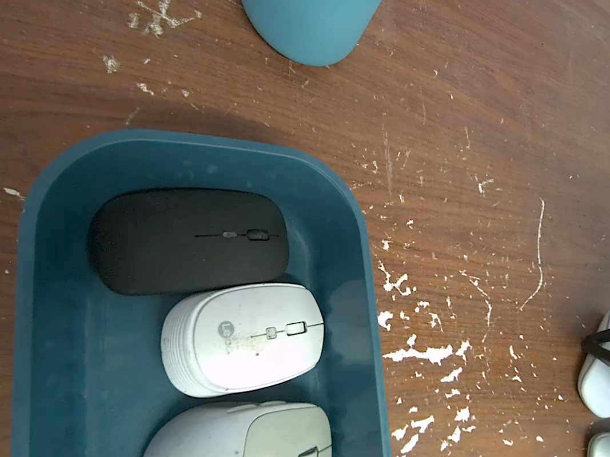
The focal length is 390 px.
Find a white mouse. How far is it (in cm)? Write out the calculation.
Pixel: (241, 337)
Edge pixels: (162, 352), (323, 325)
Size in pixels = sqrt((323 - 162)^2 + (352 - 325)^2) = 163 px
Actual size ≈ 9.5 cm
Depth = focal length * actual size / size in pixels = 390 * 9.5 / 163 = 22.7 cm
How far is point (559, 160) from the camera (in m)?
0.43
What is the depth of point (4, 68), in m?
0.21
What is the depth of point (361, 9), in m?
0.25
